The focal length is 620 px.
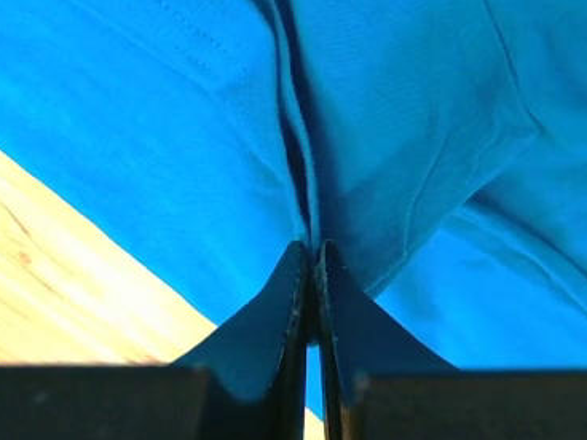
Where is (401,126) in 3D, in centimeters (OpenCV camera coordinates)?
(2.8, -2.4, 15.6)

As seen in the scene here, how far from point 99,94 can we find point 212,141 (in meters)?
0.036

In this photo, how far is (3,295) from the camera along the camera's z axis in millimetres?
257

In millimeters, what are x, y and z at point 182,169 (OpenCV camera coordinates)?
(-34, -16, 192)

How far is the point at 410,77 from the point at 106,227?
0.118 m

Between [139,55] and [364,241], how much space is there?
0.266ft

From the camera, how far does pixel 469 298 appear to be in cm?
20.5

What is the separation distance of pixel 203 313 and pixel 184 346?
3.5 cm

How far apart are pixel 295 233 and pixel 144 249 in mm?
58

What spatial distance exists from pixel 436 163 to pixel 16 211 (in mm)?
152

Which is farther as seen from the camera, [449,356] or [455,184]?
[449,356]

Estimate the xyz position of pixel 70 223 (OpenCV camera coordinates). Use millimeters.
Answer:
(-79, 1, 225)

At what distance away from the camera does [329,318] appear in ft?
0.326

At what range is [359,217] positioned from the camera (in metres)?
0.165

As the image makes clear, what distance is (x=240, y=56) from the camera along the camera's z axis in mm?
156

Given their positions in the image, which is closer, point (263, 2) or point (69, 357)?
point (263, 2)

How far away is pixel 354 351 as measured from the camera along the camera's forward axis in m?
0.085

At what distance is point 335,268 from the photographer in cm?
12.6

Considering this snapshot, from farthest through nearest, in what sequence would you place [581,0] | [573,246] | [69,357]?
[69,357]
[573,246]
[581,0]

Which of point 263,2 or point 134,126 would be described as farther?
point 134,126

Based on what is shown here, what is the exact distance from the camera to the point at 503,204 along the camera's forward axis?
0.181 meters

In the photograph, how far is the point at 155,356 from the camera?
10.28 inches

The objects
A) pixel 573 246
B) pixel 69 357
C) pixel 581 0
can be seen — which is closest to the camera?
pixel 581 0
